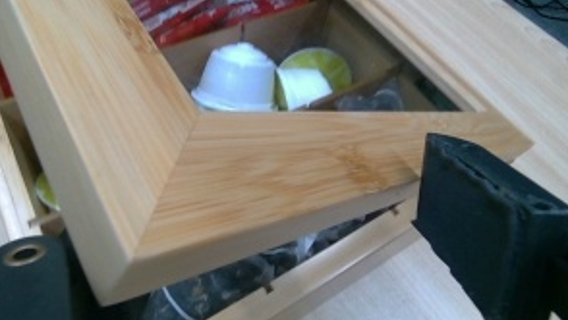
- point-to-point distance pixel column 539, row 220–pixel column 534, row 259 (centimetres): 0.7
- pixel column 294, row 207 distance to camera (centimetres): 8.5
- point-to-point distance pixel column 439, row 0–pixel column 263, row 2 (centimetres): 22.6
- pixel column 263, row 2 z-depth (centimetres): 28.7
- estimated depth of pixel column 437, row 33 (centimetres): 39.4
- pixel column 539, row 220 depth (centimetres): 7.0
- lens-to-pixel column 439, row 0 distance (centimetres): 42.4
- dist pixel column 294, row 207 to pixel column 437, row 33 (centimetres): 36.3
